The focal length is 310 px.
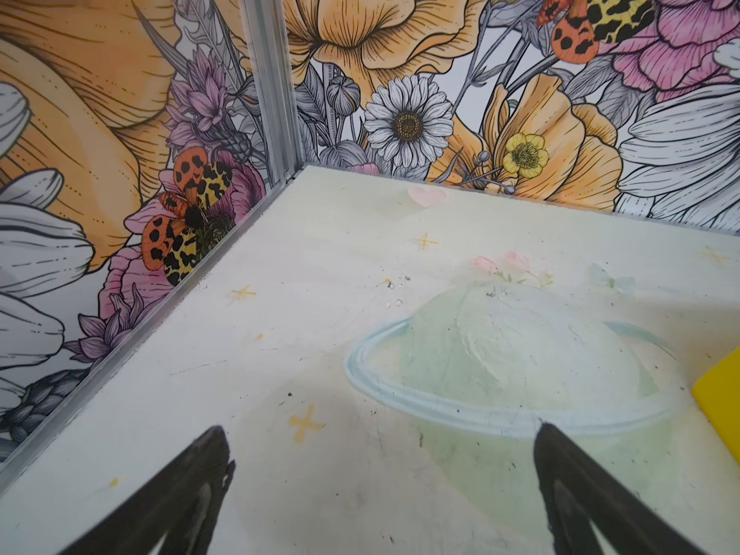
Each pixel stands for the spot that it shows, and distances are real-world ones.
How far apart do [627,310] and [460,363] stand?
17.8cm

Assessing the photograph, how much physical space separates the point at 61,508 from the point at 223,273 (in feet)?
0.607

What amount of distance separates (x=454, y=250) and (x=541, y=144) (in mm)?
201

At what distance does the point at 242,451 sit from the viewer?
0.208 m

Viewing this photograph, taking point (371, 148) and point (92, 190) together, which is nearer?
point (92, 190)

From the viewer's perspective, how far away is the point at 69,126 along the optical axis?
23.9cm

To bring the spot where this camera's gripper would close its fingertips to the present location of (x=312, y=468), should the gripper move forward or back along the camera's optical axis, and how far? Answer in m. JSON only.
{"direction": "forward", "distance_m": 0.105}

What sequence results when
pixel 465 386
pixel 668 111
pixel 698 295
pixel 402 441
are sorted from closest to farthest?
pixel 402 441 → pixel 465 386 → pixel 698 295 → pixel 668 111

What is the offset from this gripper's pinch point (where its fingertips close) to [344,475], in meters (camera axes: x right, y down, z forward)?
(-0.019, 0.066, 0.102)

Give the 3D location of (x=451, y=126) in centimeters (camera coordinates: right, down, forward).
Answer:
(11.5, -19.8, 42.7)

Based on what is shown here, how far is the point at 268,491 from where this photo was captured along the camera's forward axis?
0.632ft

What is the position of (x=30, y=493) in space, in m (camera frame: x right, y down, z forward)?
(-0.197, 0.117, 0.194)

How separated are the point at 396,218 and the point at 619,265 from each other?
251 millimetres

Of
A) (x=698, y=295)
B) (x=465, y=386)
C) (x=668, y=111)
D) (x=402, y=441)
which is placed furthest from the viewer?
(x=668, y=111)

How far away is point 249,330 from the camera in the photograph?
0.893ft

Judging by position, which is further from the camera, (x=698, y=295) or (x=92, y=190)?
(x=698, y=295)

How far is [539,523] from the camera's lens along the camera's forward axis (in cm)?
17.8

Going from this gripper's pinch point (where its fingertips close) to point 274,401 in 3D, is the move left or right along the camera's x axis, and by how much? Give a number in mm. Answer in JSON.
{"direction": "left", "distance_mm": 72}

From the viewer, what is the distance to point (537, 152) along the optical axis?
1.342 feet

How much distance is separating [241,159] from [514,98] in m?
0.369

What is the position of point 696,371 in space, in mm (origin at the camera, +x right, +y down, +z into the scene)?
(261, 70, 238)

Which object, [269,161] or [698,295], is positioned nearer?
[698,295]

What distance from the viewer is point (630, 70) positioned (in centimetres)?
32.7

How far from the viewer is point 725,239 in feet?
1.162

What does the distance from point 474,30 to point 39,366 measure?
51.6 centimetres

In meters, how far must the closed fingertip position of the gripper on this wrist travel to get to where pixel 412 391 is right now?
0.143

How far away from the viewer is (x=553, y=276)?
1.031ft
